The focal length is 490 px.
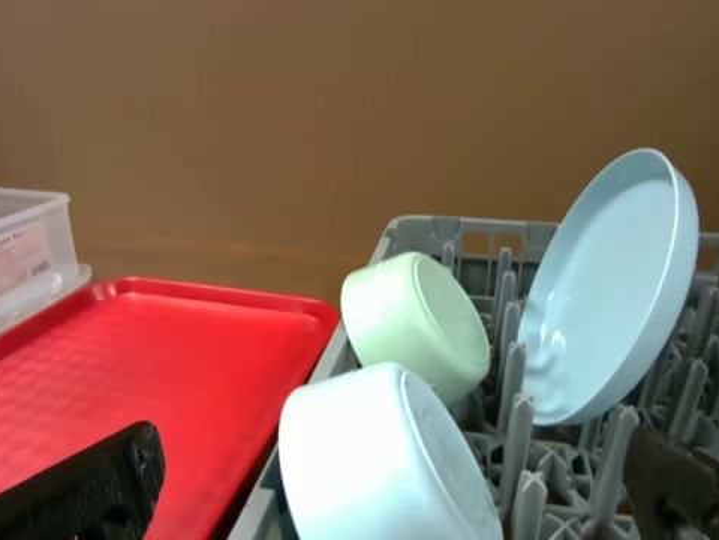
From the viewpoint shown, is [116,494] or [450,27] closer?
[116,494]

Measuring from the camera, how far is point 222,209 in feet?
2.31

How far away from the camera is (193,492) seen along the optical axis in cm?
31.8

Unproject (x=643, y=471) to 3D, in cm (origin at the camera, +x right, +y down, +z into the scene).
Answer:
(5.2, 3.7, 8.5)

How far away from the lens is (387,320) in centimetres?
29.6

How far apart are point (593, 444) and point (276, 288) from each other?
37.9 centimetres

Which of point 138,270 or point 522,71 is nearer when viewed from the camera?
point 522,71

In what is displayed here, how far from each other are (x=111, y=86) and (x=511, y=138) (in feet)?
1.76

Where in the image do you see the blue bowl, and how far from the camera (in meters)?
(385,456), 0.178 meters

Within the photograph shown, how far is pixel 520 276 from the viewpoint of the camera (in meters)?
0.49

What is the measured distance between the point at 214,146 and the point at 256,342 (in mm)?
322

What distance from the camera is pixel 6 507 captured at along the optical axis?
2.52 inches

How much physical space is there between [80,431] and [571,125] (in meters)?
0.54

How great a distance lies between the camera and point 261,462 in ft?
1.11

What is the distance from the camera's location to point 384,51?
1.812 ft

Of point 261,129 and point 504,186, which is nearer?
point 504,186

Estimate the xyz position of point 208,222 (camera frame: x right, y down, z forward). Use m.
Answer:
(-0.217, -0.069, 0.722)

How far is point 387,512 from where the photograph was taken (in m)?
0.17
